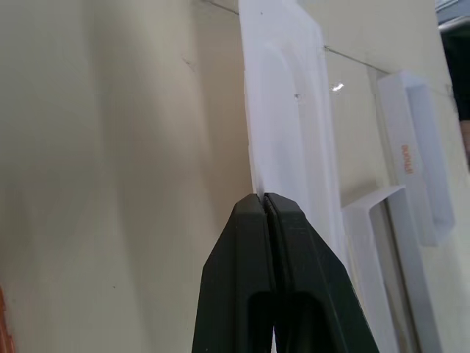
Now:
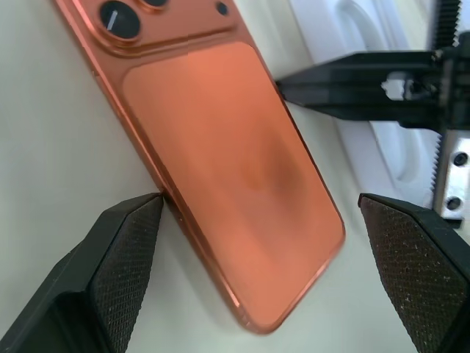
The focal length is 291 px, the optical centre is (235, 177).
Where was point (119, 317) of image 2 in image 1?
on the gripper
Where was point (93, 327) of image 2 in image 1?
on the gripper
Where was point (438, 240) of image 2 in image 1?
on the gripper
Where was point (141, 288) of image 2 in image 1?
on the gripper
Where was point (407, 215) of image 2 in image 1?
on the gripper
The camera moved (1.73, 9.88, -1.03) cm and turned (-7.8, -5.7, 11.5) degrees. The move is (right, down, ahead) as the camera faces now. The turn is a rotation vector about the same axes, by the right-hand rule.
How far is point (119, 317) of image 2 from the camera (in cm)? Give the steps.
Same point in image 1: it moves with the camera, so can't triangulate
Estimated depth ≈ 6.5 cm
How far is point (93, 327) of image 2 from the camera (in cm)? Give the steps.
Same point in image 1: it moves with the camera, so can't triangulate
Estimated depth ≈ 5.8 cm
